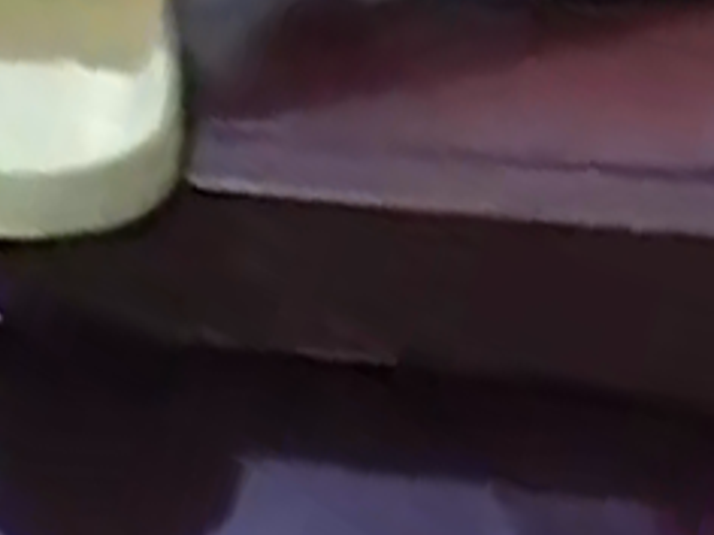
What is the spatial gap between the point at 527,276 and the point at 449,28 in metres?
0.164

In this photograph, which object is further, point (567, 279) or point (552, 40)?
point (552, 40)

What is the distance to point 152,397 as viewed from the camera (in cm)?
70.4

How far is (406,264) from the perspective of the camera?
647 mm

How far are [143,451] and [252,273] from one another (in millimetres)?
93

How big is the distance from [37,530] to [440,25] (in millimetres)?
247

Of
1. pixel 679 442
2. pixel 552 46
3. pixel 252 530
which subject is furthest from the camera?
pixel 552 46

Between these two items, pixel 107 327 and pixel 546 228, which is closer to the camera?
pixel 546 228

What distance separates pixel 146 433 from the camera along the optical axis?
711 mm

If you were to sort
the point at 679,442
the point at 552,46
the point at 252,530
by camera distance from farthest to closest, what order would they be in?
the point at 552,46, the point at 679,442, the point at 252,530

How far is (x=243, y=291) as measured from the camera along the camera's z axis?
0.670 m

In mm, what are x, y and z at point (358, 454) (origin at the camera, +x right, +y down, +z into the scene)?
(1, 67, 708)

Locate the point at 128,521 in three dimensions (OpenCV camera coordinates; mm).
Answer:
(-85, 95, 731)

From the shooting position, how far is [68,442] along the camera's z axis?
2.343 feet

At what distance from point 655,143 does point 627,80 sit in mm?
50

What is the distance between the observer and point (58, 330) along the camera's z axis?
0.690 m

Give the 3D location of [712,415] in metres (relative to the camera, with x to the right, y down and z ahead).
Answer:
(0.117, 0.049, 0.666)

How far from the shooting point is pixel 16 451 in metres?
0.716

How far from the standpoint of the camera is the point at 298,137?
0.687m

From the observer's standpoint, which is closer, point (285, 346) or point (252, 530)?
point (252, 530)

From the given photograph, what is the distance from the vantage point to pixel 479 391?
2.226 feet

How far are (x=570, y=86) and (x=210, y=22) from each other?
17.1cm

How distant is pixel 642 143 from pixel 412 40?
151mm
